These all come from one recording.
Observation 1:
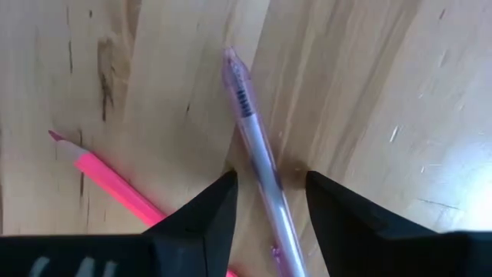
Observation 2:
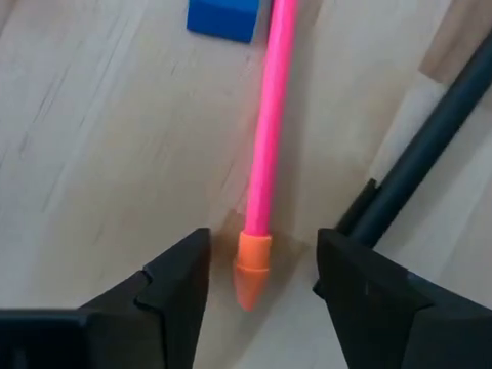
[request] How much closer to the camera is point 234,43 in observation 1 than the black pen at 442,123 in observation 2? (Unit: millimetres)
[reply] 22 mm
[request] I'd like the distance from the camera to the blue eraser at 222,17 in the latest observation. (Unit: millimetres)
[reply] 102 mm
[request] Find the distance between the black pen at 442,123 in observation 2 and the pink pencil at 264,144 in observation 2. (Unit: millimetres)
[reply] 60 mm
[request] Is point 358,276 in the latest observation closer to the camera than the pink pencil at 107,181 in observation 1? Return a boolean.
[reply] true
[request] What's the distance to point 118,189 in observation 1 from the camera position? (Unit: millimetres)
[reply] 102 mm
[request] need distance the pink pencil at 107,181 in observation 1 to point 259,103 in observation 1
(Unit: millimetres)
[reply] 69 mm
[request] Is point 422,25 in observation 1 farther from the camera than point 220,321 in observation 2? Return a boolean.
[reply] false
